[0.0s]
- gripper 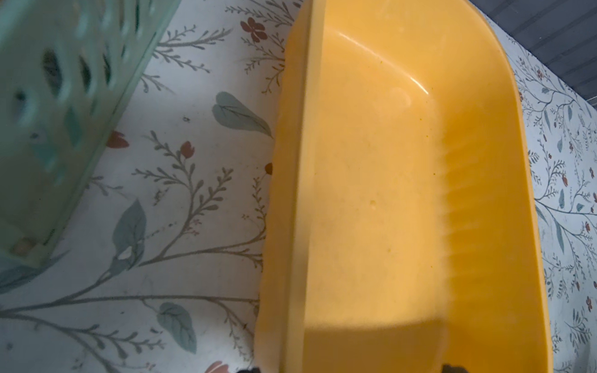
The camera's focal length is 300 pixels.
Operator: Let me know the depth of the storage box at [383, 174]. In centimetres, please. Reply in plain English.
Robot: It's about 20.5 cm away.
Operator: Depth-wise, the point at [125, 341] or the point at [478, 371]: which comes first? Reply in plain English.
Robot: Should be the point at [125, 341].
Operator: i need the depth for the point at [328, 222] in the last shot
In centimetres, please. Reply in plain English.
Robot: Roughly 17.7 cm.
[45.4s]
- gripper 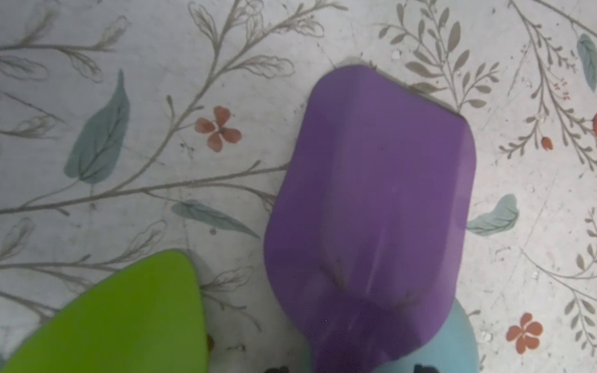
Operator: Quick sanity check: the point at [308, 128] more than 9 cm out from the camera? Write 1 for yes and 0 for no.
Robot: 1
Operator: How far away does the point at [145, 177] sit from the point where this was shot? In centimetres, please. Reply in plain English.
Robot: It's 11.1 cm away.
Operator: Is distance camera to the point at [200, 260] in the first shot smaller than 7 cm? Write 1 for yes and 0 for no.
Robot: 0
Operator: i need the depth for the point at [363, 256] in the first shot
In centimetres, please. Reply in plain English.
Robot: 18.1 cm.
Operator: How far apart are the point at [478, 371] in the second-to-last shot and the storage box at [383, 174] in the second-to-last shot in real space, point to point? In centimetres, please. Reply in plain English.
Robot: Around 13.5 cm.
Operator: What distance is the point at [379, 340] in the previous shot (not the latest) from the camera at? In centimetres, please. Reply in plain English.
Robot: Maybe 17.1 cm.
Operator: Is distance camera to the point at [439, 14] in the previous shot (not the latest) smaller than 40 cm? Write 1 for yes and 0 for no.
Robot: 1
